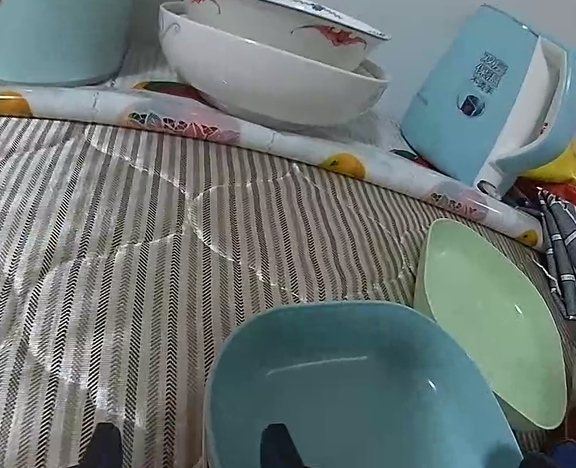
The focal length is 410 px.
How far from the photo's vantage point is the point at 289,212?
26.2 cm

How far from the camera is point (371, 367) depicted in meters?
0.179

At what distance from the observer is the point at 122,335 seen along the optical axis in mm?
158

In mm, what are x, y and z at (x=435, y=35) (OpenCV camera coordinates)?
(195, -254, 451)

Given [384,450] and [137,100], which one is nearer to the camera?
[384,450]

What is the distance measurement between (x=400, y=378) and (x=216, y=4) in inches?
10.22

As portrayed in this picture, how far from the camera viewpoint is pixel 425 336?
179 mm

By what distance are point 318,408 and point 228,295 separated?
0.072 m

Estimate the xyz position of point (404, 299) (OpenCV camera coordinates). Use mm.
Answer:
(74, 38, 250)

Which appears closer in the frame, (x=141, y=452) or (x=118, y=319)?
(x=141, y=452)

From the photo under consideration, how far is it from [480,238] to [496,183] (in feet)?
0.450

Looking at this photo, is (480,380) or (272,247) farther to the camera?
(272,247)

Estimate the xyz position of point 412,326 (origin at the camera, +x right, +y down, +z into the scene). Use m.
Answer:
(0.058, 0.039, 0.179)

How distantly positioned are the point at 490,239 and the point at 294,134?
22.5 cm

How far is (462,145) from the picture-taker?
393 millimetres

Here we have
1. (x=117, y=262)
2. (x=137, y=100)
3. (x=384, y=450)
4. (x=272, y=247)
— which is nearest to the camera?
(x=384, y=450)

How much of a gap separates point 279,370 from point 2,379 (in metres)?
0.112

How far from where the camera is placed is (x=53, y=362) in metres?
0.136

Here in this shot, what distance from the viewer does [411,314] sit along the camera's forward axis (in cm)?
17.8

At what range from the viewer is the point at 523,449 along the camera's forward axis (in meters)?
0.211

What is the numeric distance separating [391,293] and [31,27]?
0.312m

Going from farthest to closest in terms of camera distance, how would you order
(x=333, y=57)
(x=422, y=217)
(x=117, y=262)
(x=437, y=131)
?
(x=437, y=131), (x=422, y=217), (x=333, y=57), (x=117, y=262)

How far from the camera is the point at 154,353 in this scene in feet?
0.517
